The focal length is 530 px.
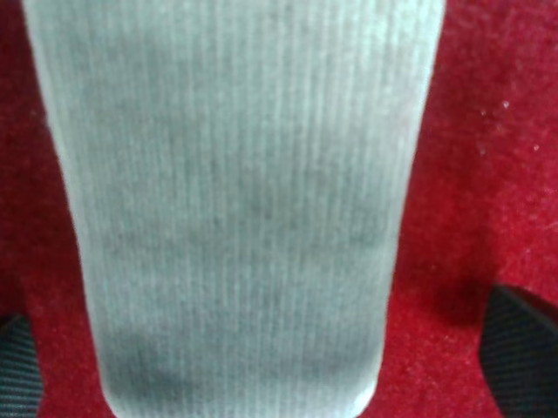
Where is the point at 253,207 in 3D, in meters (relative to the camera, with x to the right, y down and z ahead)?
(-0.005, -0.002, 0.087)

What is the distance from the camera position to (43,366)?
13.0cm

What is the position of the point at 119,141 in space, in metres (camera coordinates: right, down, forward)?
(-0.025, -0.012, 0.081)

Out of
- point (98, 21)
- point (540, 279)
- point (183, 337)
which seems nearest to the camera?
point (98, 21)

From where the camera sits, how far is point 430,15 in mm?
76

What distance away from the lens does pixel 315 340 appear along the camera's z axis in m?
0.10

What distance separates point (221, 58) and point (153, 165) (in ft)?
0.06

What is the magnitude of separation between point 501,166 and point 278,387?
2.55 inches

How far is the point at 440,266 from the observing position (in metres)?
0.12

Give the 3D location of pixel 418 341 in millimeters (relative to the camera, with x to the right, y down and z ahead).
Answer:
(34, 31, 135)

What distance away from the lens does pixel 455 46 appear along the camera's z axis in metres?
0.10

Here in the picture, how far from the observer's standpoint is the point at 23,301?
121 millimetres

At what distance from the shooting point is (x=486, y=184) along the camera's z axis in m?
0.12

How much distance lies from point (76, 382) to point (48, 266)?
0.04 m

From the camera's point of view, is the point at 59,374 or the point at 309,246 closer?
the point at 309,246

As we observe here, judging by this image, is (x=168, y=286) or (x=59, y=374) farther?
(x=59, y=374)

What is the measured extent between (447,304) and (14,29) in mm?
107

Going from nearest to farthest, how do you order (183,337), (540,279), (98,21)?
(98,21) → (183,337) → (540,279)

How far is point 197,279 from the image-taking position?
9.2 cm

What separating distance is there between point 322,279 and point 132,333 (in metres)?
0.04

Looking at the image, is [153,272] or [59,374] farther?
[59,374]

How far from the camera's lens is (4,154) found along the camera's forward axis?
10.4 centimetres
